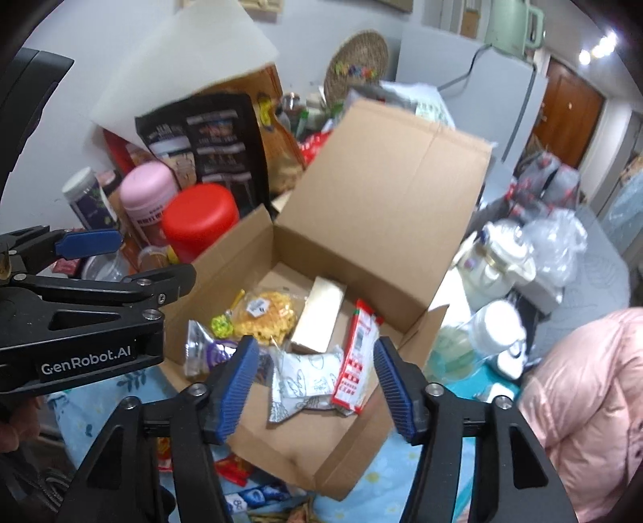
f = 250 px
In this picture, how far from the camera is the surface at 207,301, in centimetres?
29.3 centimetres
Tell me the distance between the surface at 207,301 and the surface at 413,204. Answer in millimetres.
288 millimetres
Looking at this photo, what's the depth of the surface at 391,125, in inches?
11.9 inches
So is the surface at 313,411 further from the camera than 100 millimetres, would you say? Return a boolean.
true
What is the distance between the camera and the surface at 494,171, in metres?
0.441 metres
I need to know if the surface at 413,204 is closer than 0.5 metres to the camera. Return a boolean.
true
